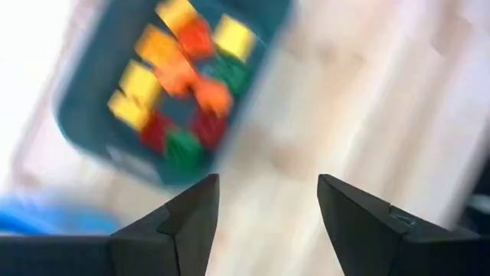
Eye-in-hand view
If the photo is trimmed a little at a time from the bottom, which of the green block seen at (x=184, y=153) or the orange block seen at (x=213, y=96) gets cut off first?
the green block
Scanning the image from left to right, would you reach the green block seen at (x=184, y=153) after or before the gripper?
before
